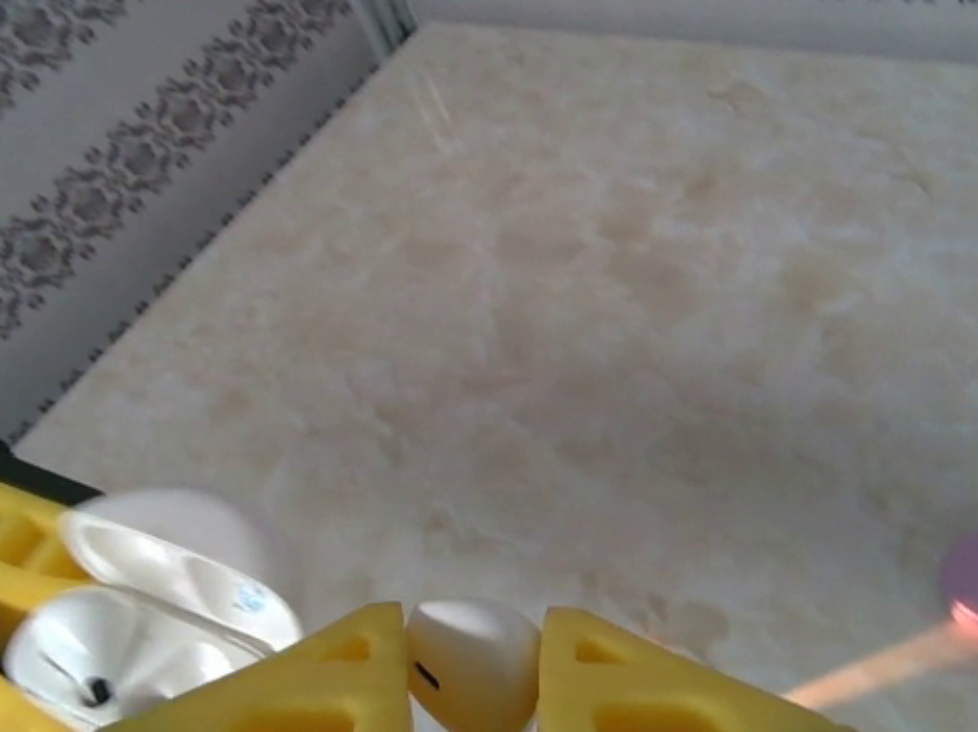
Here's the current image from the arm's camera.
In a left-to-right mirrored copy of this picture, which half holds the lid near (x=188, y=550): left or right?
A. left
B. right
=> B. right
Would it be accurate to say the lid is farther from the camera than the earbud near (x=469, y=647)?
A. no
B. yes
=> B. yes
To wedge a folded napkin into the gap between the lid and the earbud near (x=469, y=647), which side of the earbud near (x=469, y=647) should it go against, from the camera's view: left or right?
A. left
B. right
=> A. left
